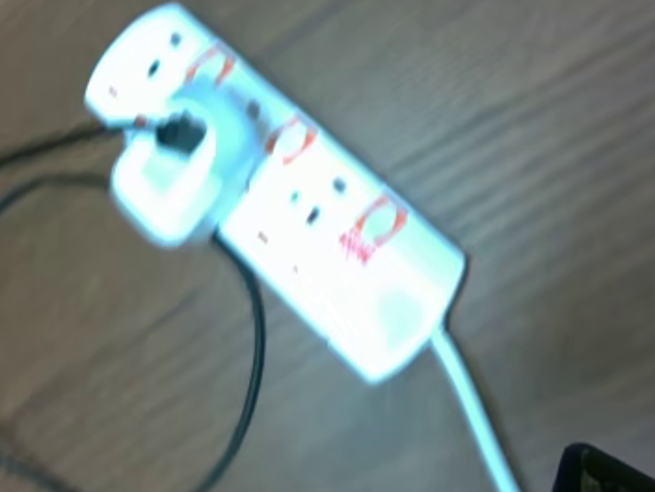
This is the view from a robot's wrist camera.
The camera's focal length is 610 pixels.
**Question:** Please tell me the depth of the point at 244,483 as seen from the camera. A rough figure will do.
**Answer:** 30 centimeters

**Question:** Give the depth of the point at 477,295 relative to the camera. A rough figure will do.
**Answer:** 28 centimeters

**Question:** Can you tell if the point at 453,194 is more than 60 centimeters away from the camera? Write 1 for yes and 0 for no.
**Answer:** 0

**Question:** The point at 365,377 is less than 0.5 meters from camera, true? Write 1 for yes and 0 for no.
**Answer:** 1

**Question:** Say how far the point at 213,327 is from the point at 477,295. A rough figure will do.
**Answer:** 13 centimeters

